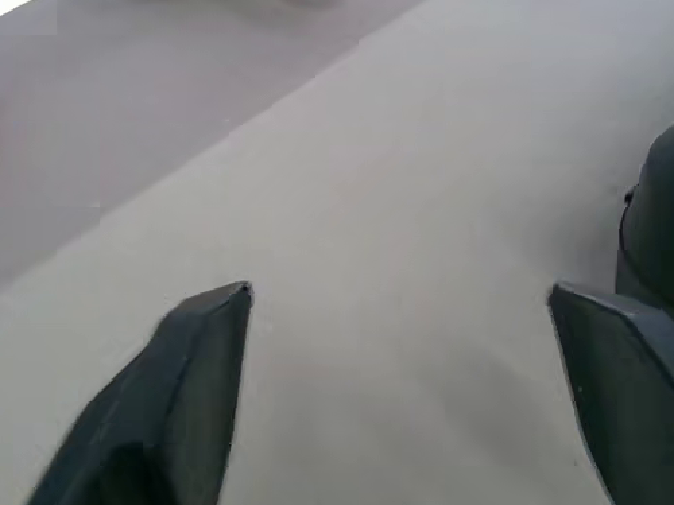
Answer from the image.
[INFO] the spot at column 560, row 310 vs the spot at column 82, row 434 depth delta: 3.9 cm
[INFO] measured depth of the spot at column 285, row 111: 28.3 cm
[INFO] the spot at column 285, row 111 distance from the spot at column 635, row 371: 24.1 cm
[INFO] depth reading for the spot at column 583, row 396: 8.8 cm
